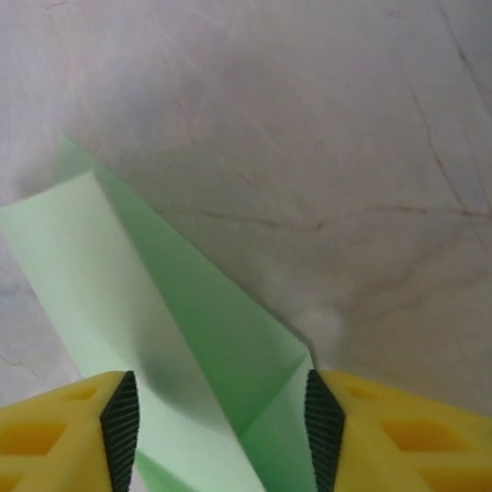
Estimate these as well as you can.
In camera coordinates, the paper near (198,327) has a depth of 11.2 cm.
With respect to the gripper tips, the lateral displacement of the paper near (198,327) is 0.6 cm left.
